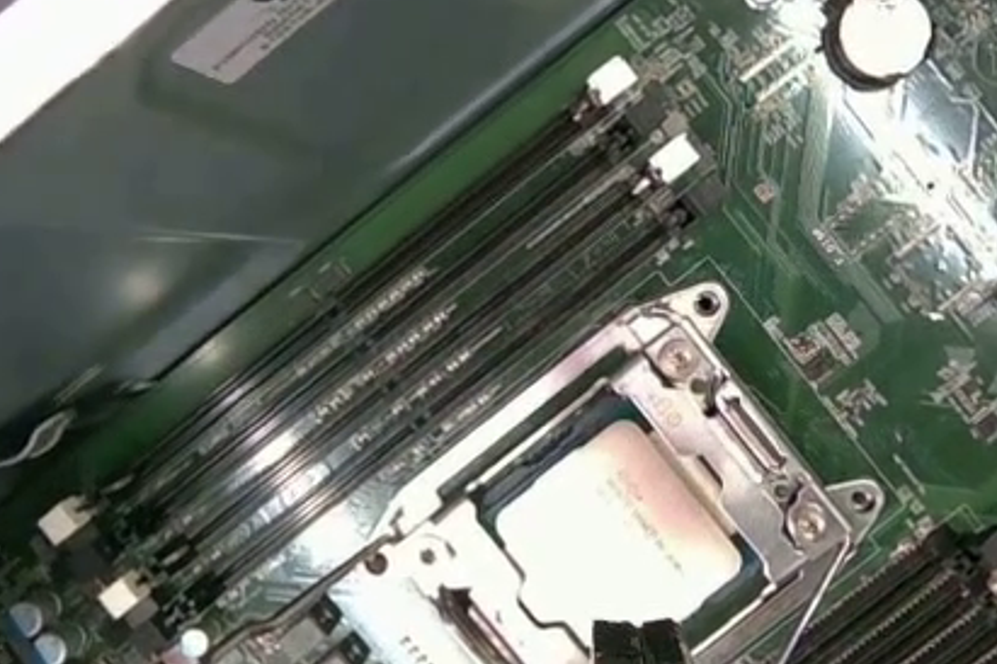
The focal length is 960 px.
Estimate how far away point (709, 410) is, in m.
0.208
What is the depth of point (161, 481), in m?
0.214
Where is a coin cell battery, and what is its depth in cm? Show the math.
Pixel: (874, 32)
Opposite edges: (847, 5), (914, 72)
Apparent size = √((914 - 847)² + (72 - 5)²) = 95 px
Real size ≈ 2.0 cm
Depth = focal length × real size / apparent size = 960 × 2.0 / 95 = 20.2 cm
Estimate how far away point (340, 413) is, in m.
0.213
